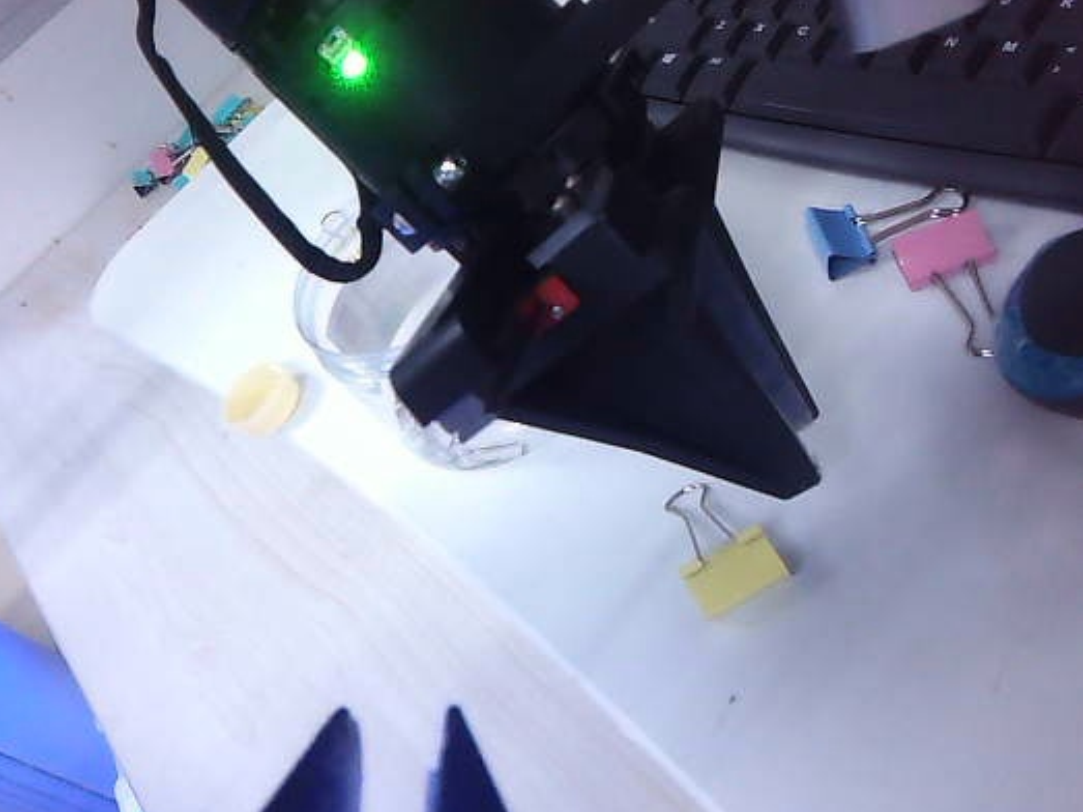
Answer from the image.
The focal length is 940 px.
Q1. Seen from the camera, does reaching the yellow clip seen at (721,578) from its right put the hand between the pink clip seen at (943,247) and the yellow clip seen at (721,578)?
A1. Yes.

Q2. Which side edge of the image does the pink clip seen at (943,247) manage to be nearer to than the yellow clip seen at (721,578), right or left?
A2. Right.

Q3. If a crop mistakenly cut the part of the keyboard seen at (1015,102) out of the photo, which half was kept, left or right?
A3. Left.

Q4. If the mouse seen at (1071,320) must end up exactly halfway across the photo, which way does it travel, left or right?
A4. Left.

